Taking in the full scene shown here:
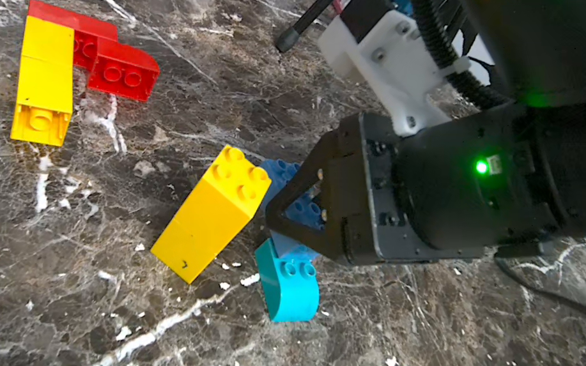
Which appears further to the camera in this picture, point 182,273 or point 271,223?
point 271,223

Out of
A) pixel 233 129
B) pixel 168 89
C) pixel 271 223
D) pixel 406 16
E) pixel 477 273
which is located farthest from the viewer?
pixel 477 273

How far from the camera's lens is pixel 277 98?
0.44m

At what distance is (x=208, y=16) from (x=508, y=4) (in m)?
0.37

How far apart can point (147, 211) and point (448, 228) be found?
6.81 inches

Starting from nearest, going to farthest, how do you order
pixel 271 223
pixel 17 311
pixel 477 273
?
pixel 17 311
pixel 271 223
pixel 477 273

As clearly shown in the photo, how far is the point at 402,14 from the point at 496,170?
101 millimetres

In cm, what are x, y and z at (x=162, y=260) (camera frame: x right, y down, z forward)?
(-8.2, 4.5, 25.6)

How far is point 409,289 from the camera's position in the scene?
1.274 ft

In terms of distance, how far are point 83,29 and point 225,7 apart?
0.747 ft

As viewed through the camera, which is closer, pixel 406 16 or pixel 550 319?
pixel 406 16

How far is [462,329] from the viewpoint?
0.40 m

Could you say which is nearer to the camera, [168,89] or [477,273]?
[168,89]

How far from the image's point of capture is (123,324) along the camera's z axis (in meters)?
0.22

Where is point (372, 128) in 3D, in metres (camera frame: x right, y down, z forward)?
(0.035, -0.024, 0.214)

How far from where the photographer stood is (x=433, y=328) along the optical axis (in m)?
0.38

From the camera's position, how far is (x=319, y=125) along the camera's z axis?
45.4cm

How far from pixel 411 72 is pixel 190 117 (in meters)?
0.18

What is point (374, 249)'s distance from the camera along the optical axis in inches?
7.82

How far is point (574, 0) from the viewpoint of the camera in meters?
0.13

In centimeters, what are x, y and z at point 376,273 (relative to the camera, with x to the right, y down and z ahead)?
(6.3, 6.8, 37.4)

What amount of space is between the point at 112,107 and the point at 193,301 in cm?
14.8

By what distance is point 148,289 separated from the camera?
24.2cm
